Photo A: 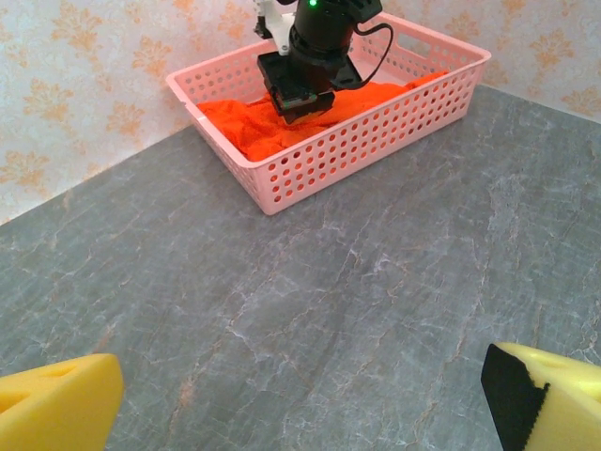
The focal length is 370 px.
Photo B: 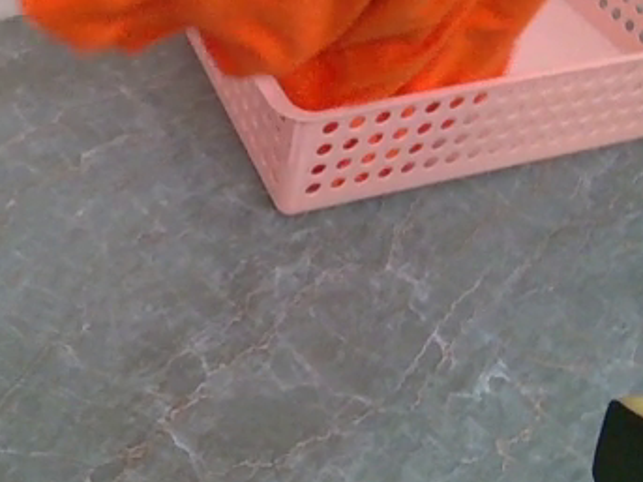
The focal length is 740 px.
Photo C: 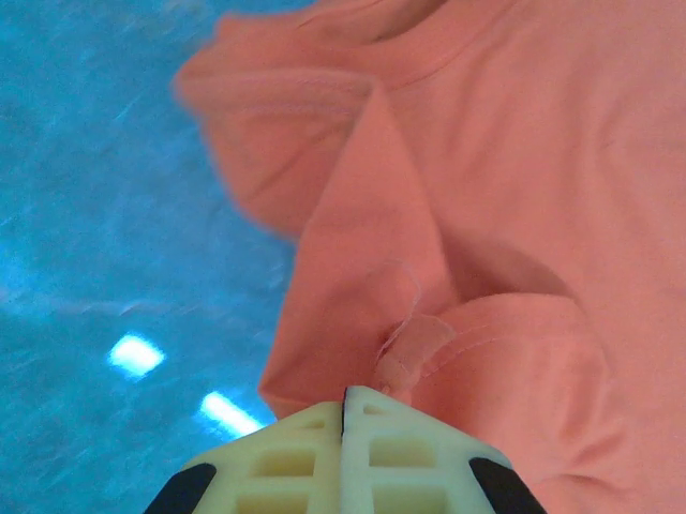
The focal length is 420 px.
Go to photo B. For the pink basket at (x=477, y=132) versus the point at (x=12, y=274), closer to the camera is the point at (x=12, y=274).
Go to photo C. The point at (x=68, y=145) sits 0.180 m from the camera.
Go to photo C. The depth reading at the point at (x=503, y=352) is 0.175 m.
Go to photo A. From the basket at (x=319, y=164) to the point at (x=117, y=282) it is 0.243 m.
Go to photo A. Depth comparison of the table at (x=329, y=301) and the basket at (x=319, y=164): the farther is the basket.
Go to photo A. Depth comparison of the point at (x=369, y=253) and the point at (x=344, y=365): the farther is the point at (x=369, y=253).
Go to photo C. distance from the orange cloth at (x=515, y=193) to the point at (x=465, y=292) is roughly 0.050 m
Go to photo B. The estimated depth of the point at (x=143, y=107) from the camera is 0.445 m.
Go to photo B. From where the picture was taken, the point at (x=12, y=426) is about 0.308 m away.
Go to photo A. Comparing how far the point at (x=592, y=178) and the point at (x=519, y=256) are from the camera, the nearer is the point at (x=519, y=256).
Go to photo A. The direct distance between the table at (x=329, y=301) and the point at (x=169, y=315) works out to 0.150 m.
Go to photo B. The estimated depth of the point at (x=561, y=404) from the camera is 0.369 m.
